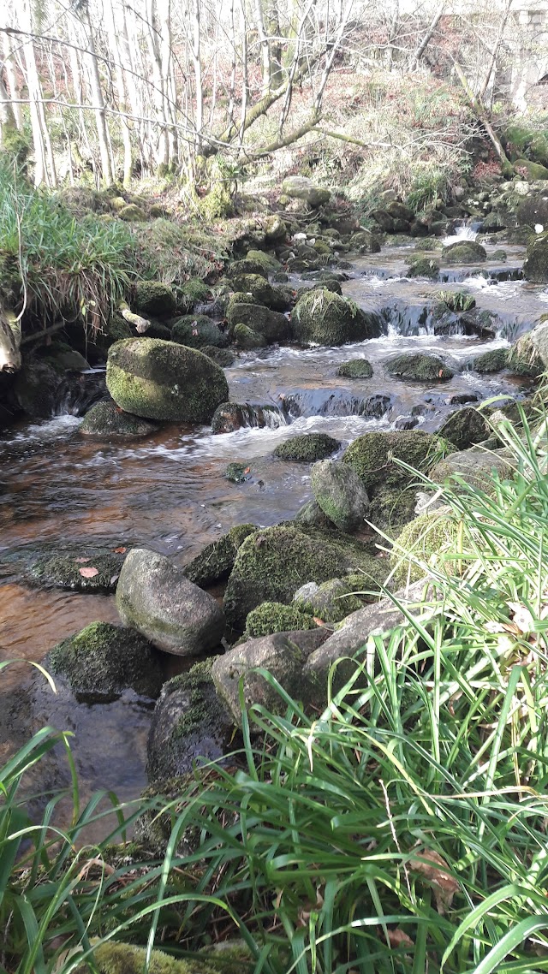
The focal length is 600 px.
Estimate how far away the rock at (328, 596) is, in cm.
308.0
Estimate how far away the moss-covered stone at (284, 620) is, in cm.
297.9
